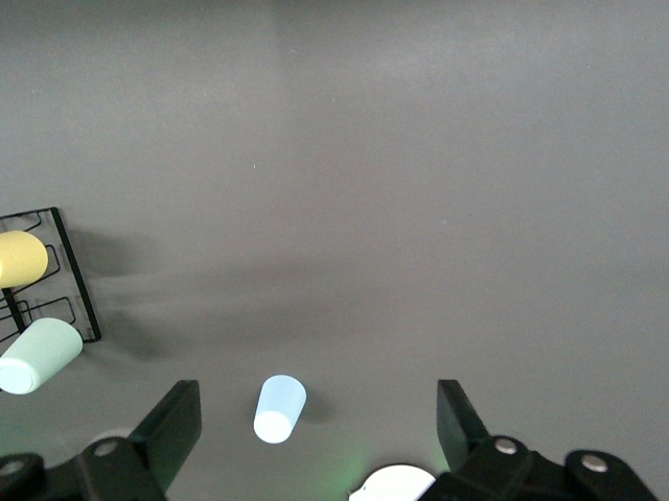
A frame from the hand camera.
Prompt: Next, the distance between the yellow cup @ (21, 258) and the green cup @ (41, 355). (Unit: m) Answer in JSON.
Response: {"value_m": 0.132}

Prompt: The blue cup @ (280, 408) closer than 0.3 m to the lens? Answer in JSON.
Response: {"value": false}

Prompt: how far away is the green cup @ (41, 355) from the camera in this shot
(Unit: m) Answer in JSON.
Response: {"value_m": 0.537}

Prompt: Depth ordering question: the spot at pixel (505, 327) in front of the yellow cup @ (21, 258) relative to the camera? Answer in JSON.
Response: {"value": false}

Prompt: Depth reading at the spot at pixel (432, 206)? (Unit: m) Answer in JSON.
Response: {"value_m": 0.568}

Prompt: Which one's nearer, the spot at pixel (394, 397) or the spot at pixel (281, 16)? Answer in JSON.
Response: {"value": "spot at pixel (281, 16)"}

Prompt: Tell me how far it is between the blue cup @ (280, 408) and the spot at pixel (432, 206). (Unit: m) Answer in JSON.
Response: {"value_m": 0.371}

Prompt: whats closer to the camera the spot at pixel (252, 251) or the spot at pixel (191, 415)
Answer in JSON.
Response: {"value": "spot at pixel (191, 415)"}

